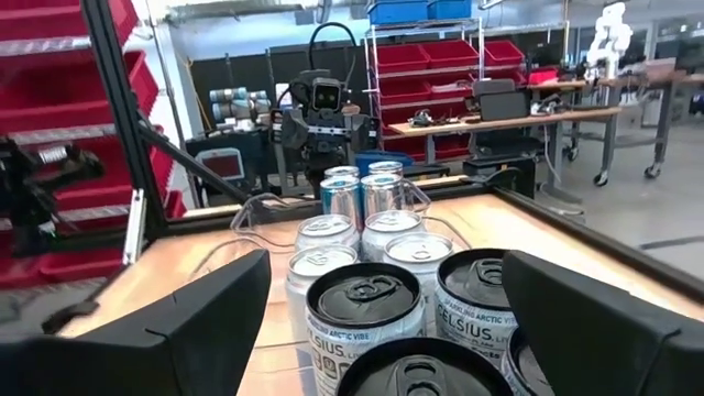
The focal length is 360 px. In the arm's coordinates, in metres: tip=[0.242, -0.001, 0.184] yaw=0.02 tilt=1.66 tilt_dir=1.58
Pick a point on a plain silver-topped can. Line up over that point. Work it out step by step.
Plain silver-topped can: at (389, 224)
Where the gripper would land: (398, 379)
Offset right in the picture ≈ 0.016 m, after correcting for the viewing angle (in raw pixels, the point is left of the landing spot)
Offset up in the picture ≈ 0.223 m
Picture right, in the arm's axes = (cos(yaw), sin(yaw)) = (cos(0.02), sin(0.02)) = (1.000, 0.020)
Picture up, in the arm's axes = (-sin(yaw), cos(yaw)) = (-0.020, 1.000)
Move = offset right × picture right + offset up × picture up = 0.016 × (1.000, 0.020) + 0.223 × (-0.020, 1.000) = (0.012, 0.223) m
New position = tip + move = (0.242, -0.001) + (0.012, 0.223) = (0.254, 0.222) m
Distance to move = √(0.012² + 0.223²) = 0.223 m
Lined up to begin with (within 0.02 m)? 0.223 ≥ 0.02, so no
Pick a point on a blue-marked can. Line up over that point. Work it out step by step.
Blue-marked can: at (338, 186)
Where the gripper would land: (398, 379)
Offset right in the picture ≈ -0.037 m
Offset up in the picture ≈ 0.345 m
Picture right, in the arm's axes = (cos(yaw), sin(yaw)) = (cos(0.02), sin(0.02)) = (1.000, 0.020)
Picture up, in the arm's axes = (-sin(yaw), cos(yaw)) = (-0.020, 1.000)
Move = offset right × picture right + offset up × picture up = -0.037 × (1.000, 0.020) + 0.345 × (-0.020, 1.000) = (-0.044, 0.344) m
New position = tip + move = (0.242, -0.001) + (-0.044, 0.344) = (0.198, 0.343) m
Distance to move = √((-0.044)² + 0.344²) = 0.347 m
Lined up to begin with (within 0.02 m)? 0.347 ≥ 0.02, so no
